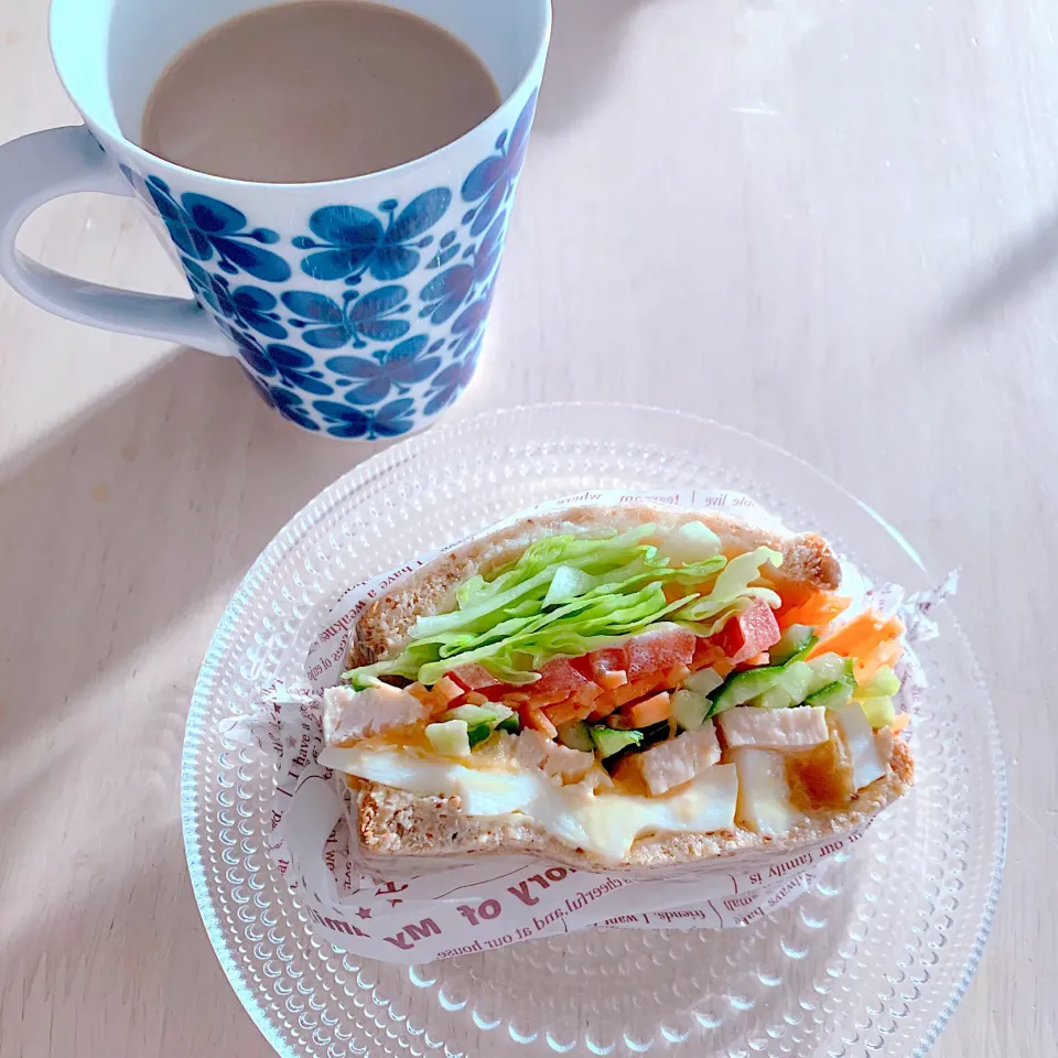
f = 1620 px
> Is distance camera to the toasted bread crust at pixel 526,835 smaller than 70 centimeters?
Yes
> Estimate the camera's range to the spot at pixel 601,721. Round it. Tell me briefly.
Looking through the camera, the spot at pixel 601,721 is about 33 centimeters away.
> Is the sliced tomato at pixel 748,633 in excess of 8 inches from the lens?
Yes
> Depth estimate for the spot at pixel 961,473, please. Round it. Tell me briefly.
The camera sees the spot at pixel 961,473 at a depth of 38 centimeters.
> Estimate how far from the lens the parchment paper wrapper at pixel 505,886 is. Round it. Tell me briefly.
The distance between the lens and the parchment paper wrapper at pixel 505,886 is 33 centimeters.
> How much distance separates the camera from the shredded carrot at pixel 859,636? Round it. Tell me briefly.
The shredded carrot at pixel 859,636 sits 34 centimeters from the camera.
